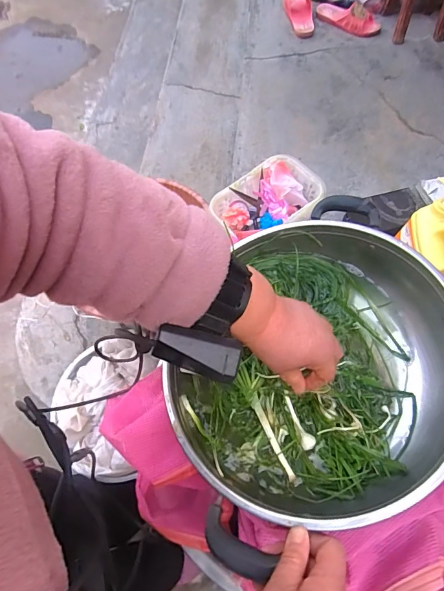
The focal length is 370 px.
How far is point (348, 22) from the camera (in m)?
1.232
